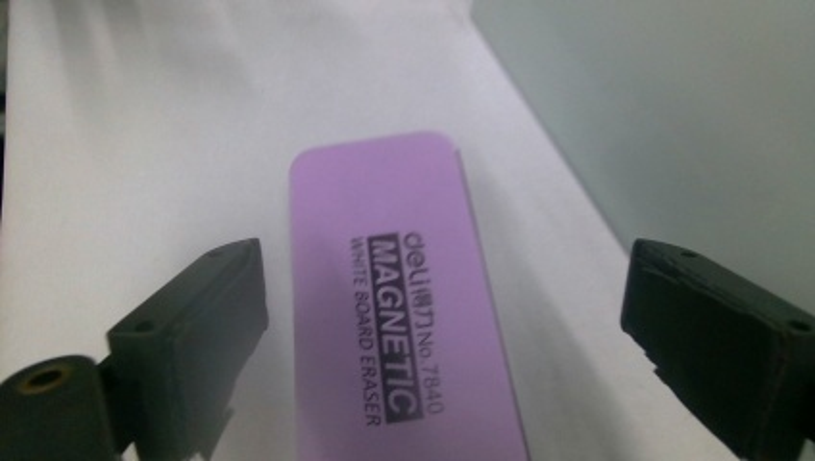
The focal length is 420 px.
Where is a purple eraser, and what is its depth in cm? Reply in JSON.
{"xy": [406, 398], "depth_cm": 9.5}
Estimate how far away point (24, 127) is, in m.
0.174
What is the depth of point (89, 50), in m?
0.191
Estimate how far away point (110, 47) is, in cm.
19.2
